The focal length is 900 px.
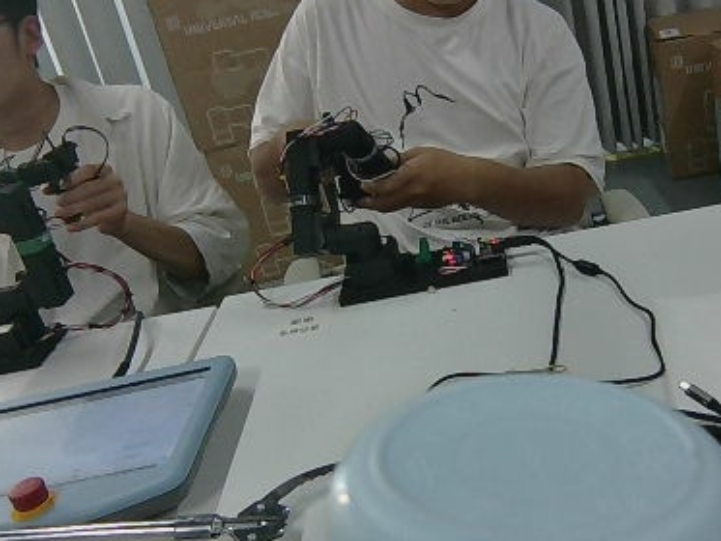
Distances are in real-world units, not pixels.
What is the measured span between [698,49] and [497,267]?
2091 mm

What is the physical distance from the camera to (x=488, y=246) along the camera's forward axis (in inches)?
41.32

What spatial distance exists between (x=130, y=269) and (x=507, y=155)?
2.000ft

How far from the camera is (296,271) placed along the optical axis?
1185 mm

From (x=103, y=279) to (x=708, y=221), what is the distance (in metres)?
0.867

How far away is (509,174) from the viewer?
4.280 feet

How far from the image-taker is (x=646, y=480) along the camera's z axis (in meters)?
0.113

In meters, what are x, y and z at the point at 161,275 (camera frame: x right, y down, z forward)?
(-0.310, 0.007, 1.456)

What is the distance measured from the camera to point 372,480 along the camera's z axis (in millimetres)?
117

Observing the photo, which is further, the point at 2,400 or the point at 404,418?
the point at 2,400

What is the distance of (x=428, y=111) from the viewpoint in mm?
1397

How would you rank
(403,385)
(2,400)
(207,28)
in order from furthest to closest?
(207,28) > (2,400) > (403,385)

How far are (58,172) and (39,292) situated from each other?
14.5 cm

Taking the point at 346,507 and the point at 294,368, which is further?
the point at 294,368

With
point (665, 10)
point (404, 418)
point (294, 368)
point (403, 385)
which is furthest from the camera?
point (665, 10)

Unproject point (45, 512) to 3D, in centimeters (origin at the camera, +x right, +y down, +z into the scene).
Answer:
(-25.0, 19.4, 75.4)

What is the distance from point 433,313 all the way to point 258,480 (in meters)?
0.286

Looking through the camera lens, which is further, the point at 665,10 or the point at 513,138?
the point at 665,10

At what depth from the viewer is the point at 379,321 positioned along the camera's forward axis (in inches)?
38.76

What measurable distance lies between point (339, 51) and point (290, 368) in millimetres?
668

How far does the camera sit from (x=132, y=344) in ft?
3.473

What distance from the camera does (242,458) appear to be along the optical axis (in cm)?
81.4

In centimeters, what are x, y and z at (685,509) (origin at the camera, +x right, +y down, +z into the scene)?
(4.0, 2.9, 10.7)
